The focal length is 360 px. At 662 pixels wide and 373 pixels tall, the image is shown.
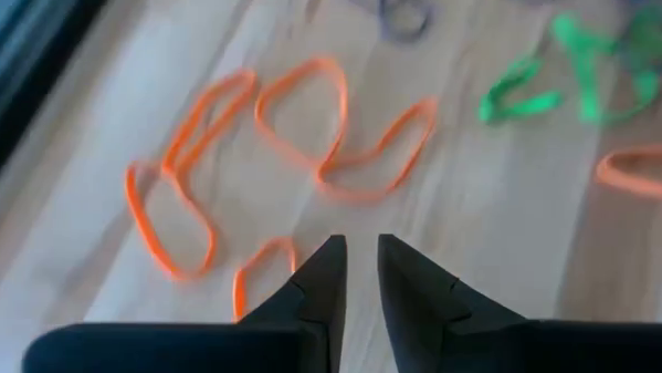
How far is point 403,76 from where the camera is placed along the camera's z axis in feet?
0.69

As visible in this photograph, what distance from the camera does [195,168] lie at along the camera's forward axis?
0.21 m

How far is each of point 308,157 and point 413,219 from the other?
0.218 ft

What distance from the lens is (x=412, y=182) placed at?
0.633 ft

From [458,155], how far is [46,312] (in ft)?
0.78

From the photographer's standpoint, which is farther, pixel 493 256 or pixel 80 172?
pixel 80 172

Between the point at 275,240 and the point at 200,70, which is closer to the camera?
the point at 275,240

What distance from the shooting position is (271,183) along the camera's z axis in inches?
7.86

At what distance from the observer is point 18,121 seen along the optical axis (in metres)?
0.22

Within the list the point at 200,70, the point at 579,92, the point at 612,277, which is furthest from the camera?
the point at 200,70

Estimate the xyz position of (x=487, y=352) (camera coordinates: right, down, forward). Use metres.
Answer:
(0.020, 0.021, 0.046)

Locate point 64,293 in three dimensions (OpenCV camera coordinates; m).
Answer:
(-0.146, 0.059, 0.194)

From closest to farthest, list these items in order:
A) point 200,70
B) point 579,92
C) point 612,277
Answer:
point 612,277 → point 579,92 → point 200,70

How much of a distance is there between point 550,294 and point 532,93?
4.29 inches

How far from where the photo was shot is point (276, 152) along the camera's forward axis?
204mm

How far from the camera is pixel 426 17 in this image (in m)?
0.22

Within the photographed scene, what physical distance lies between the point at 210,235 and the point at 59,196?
0.10 m

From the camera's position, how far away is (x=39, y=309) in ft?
0.63

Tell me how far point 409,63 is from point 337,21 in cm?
5.3

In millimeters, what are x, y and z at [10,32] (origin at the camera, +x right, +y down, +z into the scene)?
(-199, -95, 222)

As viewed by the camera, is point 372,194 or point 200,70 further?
point 200,70

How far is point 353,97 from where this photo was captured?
209mm

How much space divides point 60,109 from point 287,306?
0.789ft
